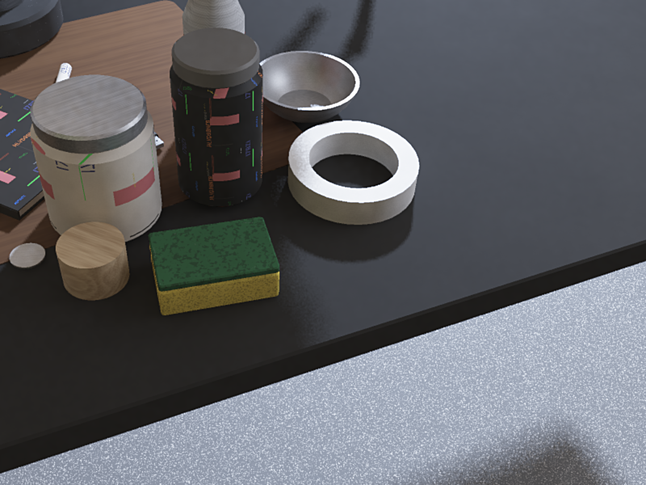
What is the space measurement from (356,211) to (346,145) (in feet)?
0.304

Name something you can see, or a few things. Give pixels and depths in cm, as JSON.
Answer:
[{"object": "jar", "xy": [96, 154], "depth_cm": 55.9}, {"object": "bowl", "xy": [308, 86], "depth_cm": 78.4}, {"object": "coin", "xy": [27, 255], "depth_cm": 60.5}, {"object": "cylinder", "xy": [93, 260], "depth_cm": 56.4}]

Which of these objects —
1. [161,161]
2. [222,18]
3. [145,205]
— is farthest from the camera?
[161,161]

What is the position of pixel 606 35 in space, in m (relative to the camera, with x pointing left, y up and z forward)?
(-0.317, 0.232, 0.907)

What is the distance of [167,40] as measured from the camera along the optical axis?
0.840 m

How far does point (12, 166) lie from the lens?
666mm

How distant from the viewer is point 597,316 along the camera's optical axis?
5.549 feet

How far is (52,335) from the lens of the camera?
55.6cm

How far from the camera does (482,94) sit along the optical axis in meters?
0.805

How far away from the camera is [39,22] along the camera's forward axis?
0.798m

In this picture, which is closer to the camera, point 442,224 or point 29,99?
point 442,224

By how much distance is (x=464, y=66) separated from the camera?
0.840 metres

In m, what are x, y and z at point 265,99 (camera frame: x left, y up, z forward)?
(0.051, 0.128, 0.721)

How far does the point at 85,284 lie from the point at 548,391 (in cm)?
117.1

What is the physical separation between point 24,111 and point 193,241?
0.249 m

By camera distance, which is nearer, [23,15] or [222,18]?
[222,18]

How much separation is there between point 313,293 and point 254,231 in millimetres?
63

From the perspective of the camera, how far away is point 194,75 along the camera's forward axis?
57.3cm
